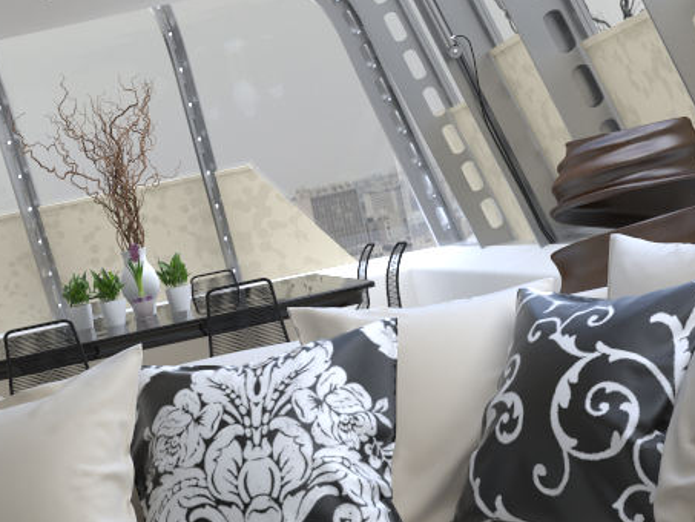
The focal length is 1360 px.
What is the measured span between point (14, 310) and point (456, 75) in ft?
18.1

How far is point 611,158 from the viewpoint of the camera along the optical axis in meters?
4.10

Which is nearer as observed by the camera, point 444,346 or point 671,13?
point 444,346

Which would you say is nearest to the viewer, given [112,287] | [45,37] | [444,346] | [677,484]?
[677,484]

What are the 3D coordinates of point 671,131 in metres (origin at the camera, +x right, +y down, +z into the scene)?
(0.99, -0.40, 4.13)

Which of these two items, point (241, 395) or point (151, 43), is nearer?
point (241, 395)

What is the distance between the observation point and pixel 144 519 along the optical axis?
268 cm

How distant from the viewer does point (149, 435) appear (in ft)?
8.93

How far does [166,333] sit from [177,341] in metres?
0.07

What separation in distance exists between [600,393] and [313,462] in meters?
0.55

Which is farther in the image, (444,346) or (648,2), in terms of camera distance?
(648,2)

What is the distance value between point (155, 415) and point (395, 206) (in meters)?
8.90

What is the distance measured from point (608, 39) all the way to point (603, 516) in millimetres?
4115

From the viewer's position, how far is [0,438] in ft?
8.58

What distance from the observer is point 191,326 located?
7.30 m

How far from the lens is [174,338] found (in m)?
7.31

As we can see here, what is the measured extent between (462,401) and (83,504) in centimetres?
76

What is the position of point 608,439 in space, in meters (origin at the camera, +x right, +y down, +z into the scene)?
(0.46, 0.31, 2.38)

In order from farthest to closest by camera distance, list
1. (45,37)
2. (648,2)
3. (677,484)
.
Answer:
(45,37)
(648,2)
(677,484)

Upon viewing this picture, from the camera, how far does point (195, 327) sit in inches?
288

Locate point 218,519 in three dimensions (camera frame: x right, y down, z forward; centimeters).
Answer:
(-24, 48, 254)

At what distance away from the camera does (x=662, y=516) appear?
6.96 feet

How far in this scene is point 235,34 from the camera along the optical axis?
438 inches
